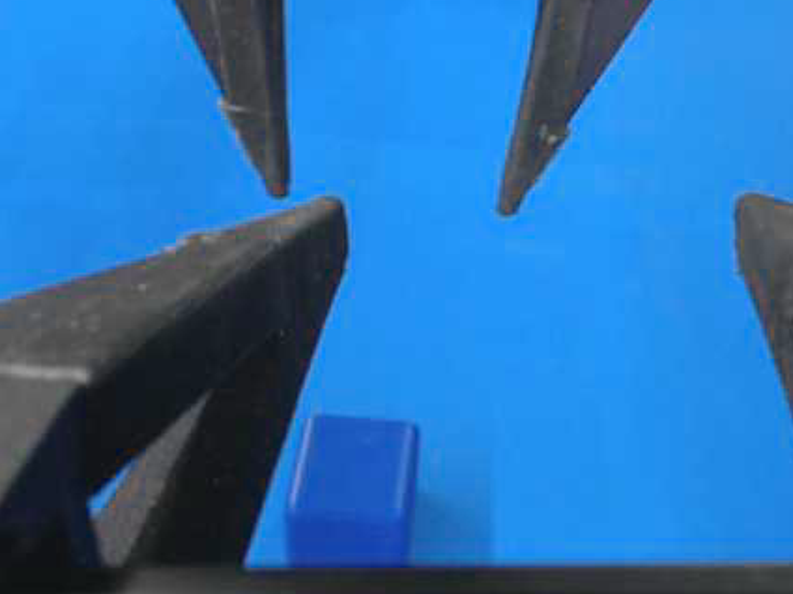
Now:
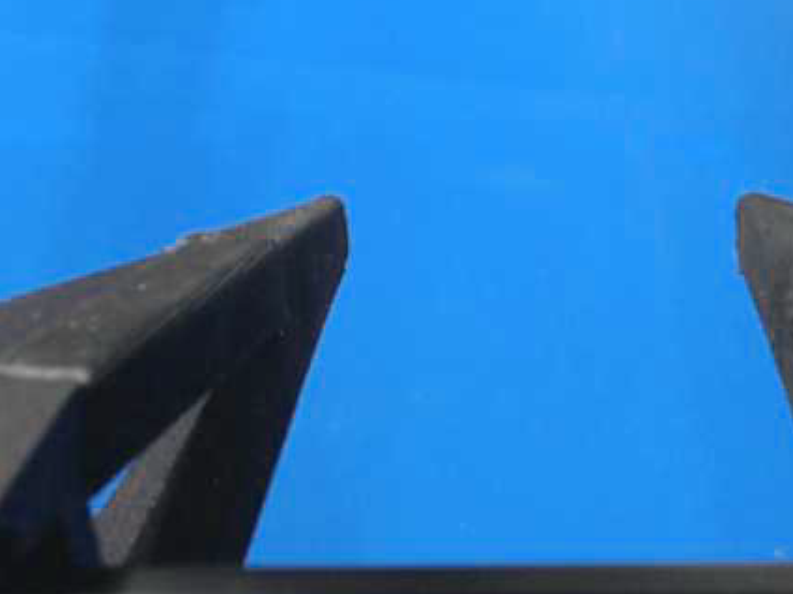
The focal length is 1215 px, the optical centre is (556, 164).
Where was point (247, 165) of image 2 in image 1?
hidden
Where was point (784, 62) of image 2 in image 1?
[792, 137]
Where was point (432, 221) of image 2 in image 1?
[449, 288]
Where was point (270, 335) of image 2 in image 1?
on the gripper
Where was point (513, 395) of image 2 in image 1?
[526, 459]
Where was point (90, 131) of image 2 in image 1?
[120, 197]
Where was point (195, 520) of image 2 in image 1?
on the gripper
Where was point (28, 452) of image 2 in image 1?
on the gripper
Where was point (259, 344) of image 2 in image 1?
on the gripper
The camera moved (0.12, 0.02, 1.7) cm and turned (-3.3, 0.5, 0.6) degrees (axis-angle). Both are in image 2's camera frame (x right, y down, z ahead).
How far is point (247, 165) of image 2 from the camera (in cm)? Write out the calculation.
In image 1: hidden, so can't triangulate
Depth by eye ≈ 52.3 cm
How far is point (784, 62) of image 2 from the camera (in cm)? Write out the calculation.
In image 1: (792, 137)
Lens distortion: small
With the camera's turn undone = (792, 137) rotated by (3.3, -0.5, -0.6) degrees = (781, 65)
Shift in x = 781 − 784 = -3 px, too small to triangulate
Depth by eye ≈ 62.9 cm
